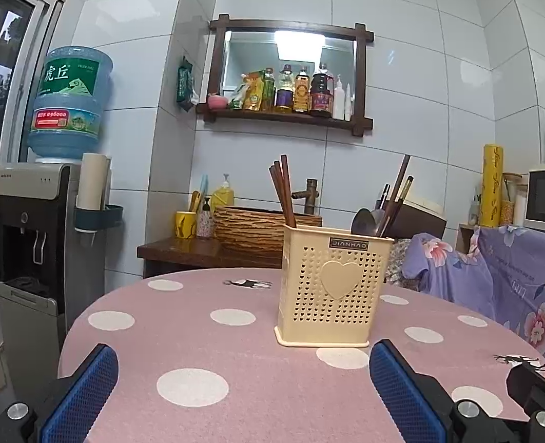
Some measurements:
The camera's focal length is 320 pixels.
Less than 20 cm between the lens and point (395, 387)? (Y/N) -> Y
What depth would a depth sensor at the camera report for point (512, 257)? -> Its depth is about 86.1 cm.
So how far away from us is point (416, 359) in this picture? -> Maybe 36.9 cm.
